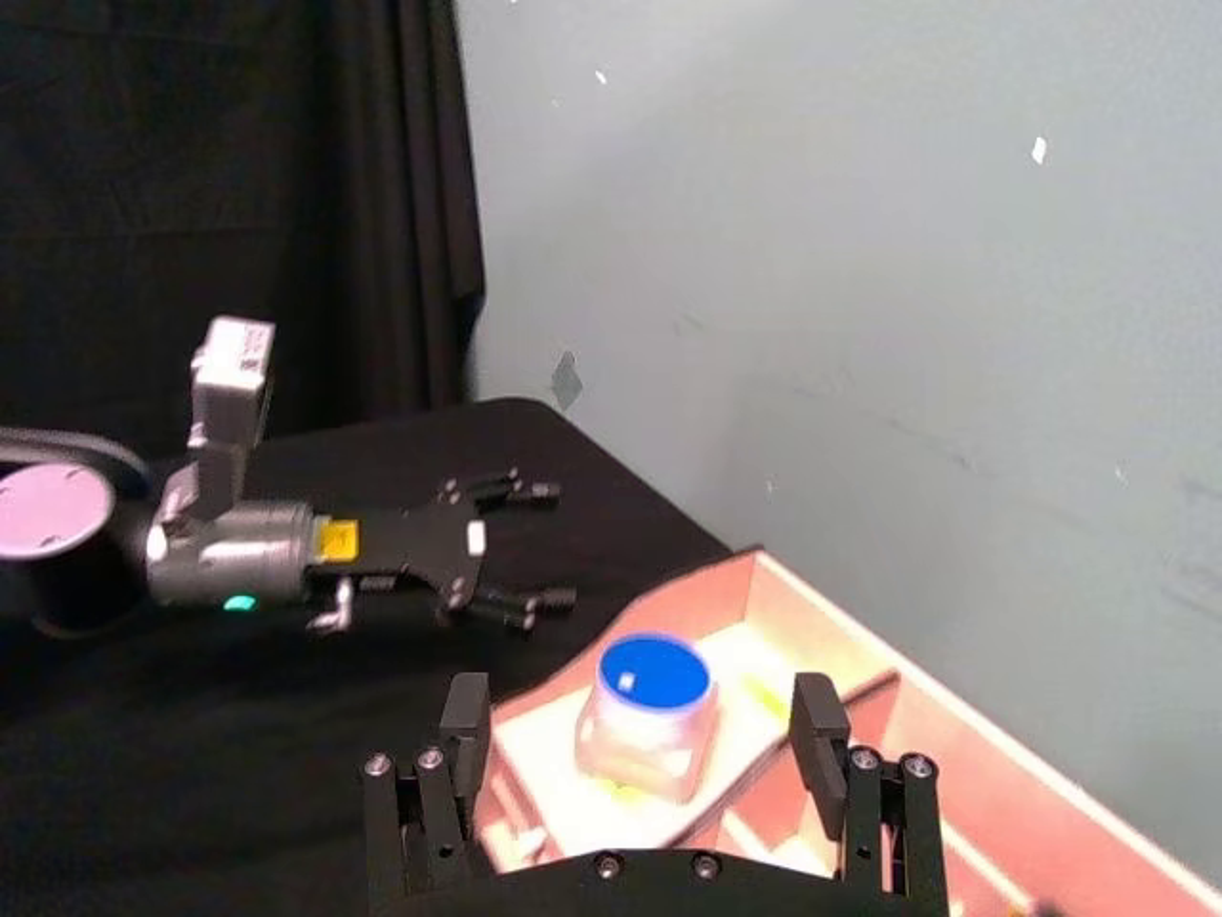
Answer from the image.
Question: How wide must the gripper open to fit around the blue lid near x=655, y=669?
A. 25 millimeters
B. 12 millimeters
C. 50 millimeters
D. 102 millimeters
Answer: C

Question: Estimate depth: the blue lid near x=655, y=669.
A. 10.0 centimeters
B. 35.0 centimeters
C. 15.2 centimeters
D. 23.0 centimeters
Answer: B

